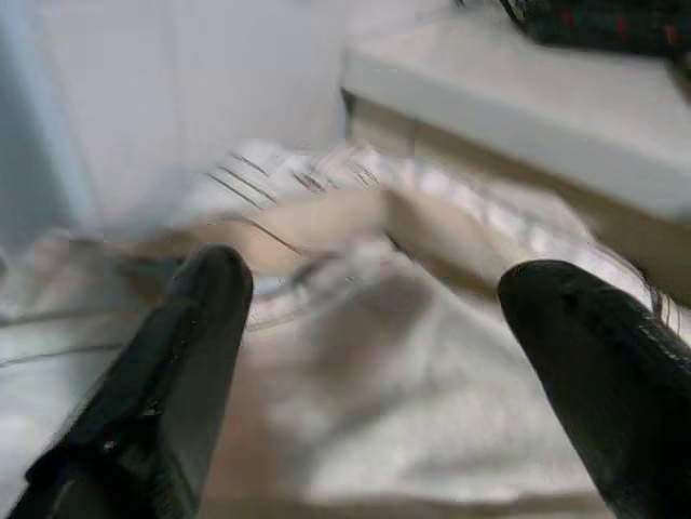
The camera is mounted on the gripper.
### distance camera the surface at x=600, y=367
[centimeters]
About 7.1 cm from the camera.

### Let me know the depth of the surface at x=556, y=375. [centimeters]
The surface at x=556, y=375 sits about 8.3 cm away.

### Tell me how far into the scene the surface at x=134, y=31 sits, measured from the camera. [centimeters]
The camera is 17.3 cm from the surface at x=134, y=31.

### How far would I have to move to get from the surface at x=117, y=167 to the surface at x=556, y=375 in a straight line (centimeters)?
About 19.2 cm apart.

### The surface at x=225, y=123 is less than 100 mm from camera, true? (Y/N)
N

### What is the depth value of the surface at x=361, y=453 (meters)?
I'd say 0.133 m.

